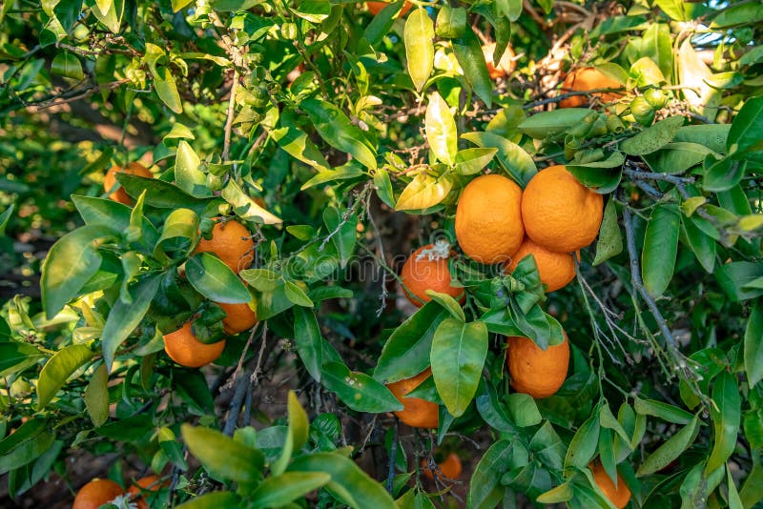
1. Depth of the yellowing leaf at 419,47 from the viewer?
approx. 58.8cm
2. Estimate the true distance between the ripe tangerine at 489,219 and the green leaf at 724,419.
approx. 22.7cm
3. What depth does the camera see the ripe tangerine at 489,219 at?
approx. 54.9cm
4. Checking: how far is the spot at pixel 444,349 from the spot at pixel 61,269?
approx. 26.0cm
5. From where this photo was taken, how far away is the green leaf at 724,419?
approx. 55.0cm
